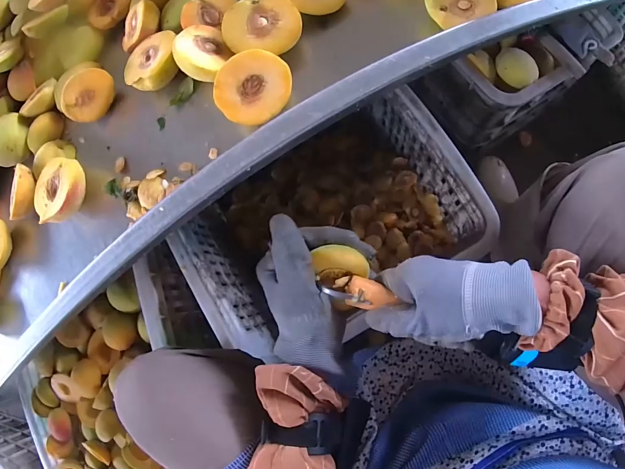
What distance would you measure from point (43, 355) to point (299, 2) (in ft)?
1.995

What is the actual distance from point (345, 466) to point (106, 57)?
505 mm

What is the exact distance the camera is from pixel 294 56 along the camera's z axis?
1.076 ft

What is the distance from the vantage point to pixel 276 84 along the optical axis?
10.76 inches

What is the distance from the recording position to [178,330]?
525 millimetres

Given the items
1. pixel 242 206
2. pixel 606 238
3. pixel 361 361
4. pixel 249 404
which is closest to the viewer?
pixel 606 238

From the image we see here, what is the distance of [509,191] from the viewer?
1.923ft

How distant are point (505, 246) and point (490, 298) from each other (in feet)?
1.239

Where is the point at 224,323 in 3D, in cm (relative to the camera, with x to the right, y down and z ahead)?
(-10.5, 10.3, 42.3)

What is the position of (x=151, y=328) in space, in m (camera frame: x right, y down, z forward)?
(-0.210, 0.115, 0.438)

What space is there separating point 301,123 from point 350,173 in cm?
35.5

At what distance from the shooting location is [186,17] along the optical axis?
11.45 inches

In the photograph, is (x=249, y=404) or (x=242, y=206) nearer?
(x=249, y=404)

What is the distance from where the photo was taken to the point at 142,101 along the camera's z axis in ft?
1.092

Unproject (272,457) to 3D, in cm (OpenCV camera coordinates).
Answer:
(-3.3, 17.2, 25.0)

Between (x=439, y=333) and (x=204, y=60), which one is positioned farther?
(x=204, y=60)

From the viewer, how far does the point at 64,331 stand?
480 millimetres

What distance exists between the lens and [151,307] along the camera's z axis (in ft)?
1.482

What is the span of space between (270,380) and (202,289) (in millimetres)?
204

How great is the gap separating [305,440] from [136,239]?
20.3 centimetres

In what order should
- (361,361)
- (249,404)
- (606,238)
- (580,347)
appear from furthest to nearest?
(361,361), (249,404), (606,238), (580,347)

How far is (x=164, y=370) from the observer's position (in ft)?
0.902
